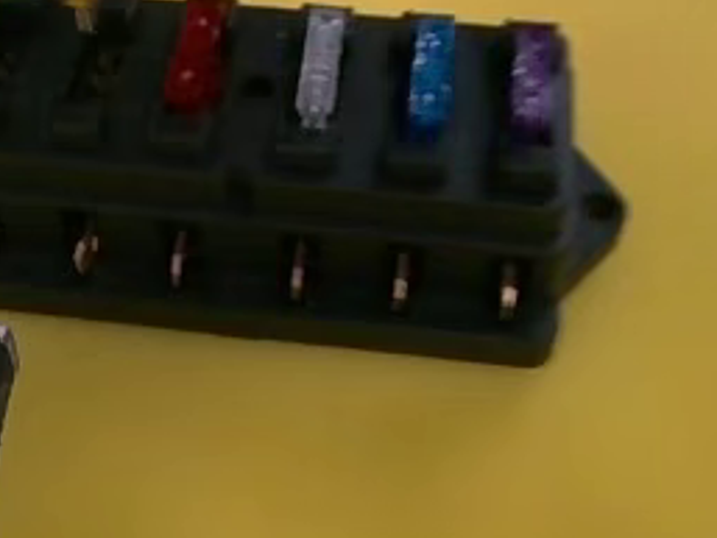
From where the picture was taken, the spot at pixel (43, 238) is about 6.6 in away.
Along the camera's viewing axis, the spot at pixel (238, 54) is 6.5 in out.
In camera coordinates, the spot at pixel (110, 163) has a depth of 6.1 in.
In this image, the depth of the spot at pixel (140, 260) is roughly 6.6 in.
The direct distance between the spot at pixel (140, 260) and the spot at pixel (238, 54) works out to 1.4 in.
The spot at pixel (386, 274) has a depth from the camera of 6.5 in.
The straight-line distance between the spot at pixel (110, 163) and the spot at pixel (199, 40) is 0.9 in.
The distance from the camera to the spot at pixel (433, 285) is 6.5 in.
